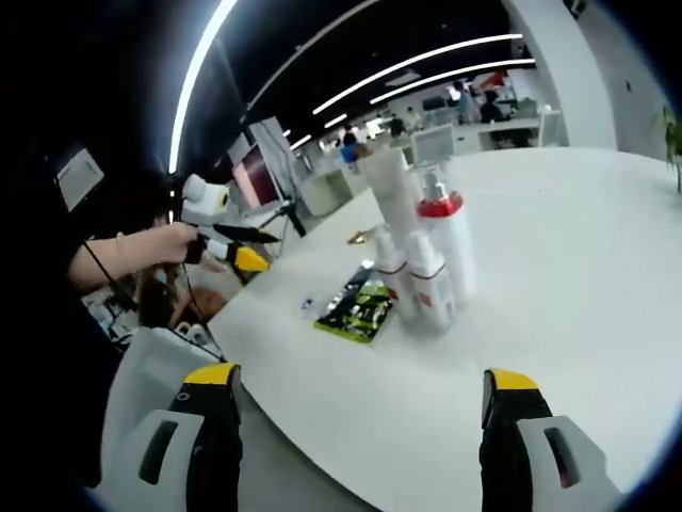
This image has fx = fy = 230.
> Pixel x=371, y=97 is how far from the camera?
398 cm.
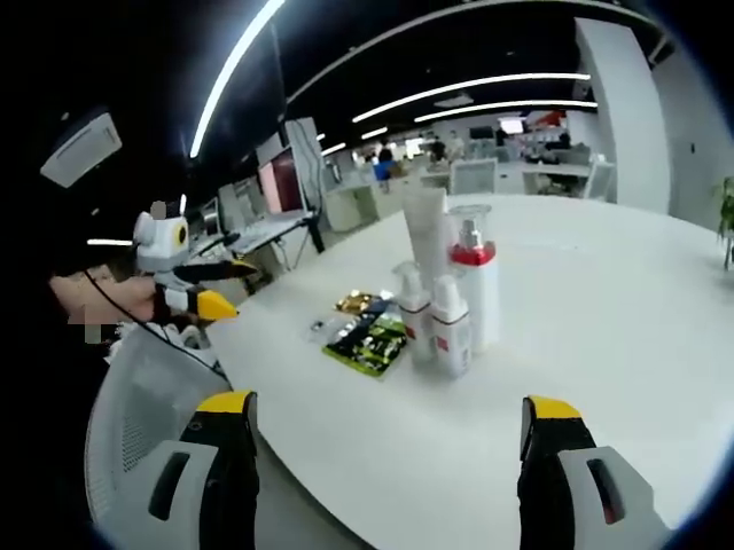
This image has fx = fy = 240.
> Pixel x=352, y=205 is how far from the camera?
374 cm.
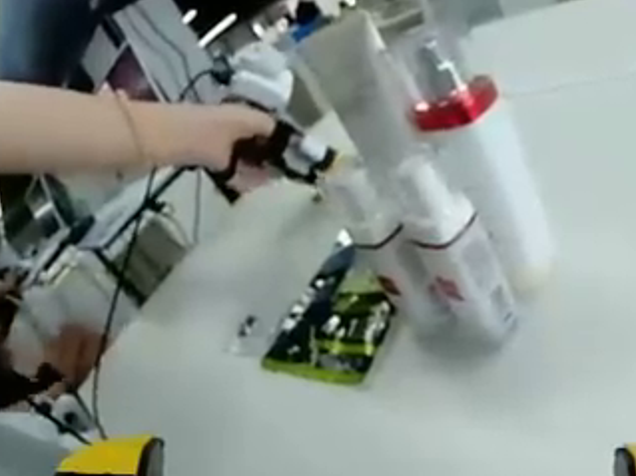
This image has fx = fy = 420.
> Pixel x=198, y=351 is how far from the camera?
41 cm.
